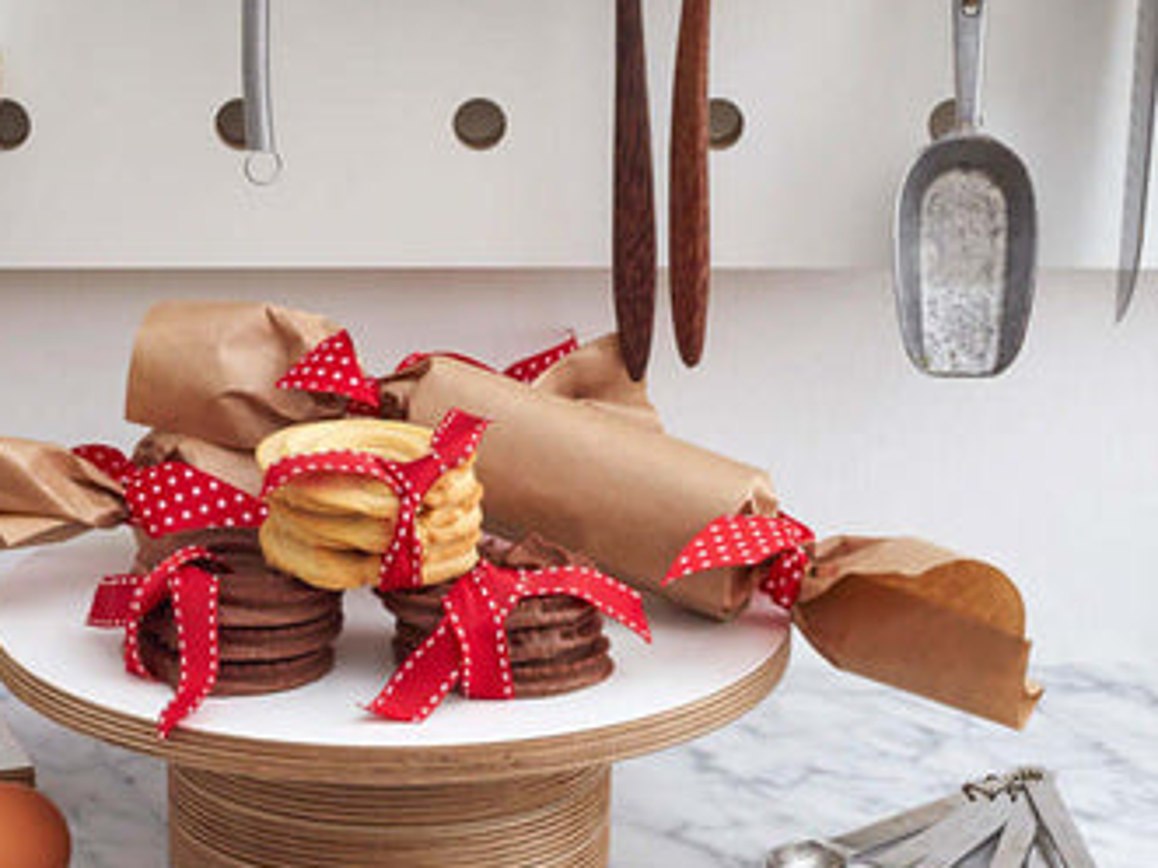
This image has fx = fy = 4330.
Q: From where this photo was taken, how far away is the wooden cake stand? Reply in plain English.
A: It's roughly 1.49m from the lens.
